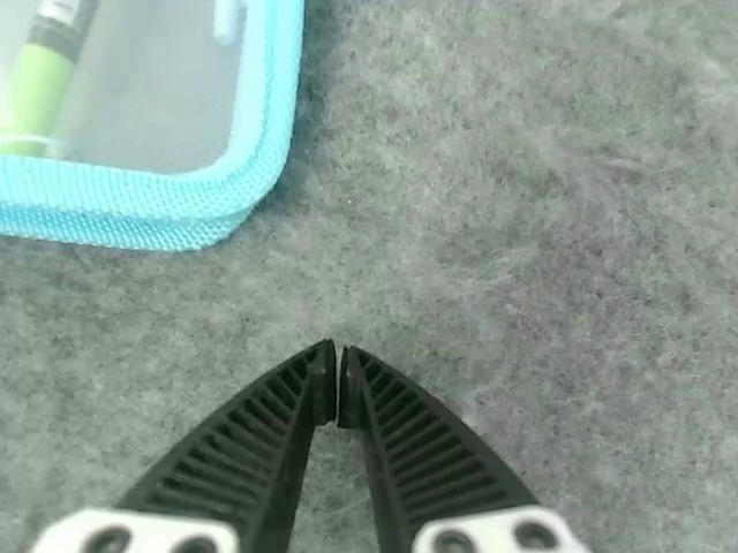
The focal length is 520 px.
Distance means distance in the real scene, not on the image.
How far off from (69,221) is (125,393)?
0.043 m

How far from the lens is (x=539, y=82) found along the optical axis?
5.94 inches

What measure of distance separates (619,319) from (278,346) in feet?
0.313

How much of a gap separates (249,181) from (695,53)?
14.1 cm

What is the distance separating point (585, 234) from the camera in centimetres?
14.8

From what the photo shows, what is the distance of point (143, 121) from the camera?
5.27 inches

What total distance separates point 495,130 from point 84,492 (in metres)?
0.141

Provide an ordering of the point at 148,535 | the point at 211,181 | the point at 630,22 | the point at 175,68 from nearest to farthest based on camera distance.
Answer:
the point at 148,535 < the point at 211,181 < the point at 175,68 < the point at 630,22

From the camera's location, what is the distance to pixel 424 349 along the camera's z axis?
0.455 feet

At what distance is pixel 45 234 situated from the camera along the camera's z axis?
0.406 ft

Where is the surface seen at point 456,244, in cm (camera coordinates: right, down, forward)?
(2.1, -0.9, 14.2)

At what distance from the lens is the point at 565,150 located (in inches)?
5.90

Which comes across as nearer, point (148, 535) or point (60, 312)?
point (148, 535)

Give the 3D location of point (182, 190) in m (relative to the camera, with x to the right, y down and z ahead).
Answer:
(-0.042, -0.019, 0.112)

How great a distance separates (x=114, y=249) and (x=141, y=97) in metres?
0.040

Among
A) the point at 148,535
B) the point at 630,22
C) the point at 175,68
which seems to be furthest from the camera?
the point at 630,22

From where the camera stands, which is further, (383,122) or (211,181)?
(383,122)

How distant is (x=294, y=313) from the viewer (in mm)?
135

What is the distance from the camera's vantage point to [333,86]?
5.58 inches

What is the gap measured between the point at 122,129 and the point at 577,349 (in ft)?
0.440

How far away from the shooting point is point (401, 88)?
0.474 ft

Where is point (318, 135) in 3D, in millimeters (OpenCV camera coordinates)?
(-17, -38, 140)

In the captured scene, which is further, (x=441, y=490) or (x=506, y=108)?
(x=506, y=108)
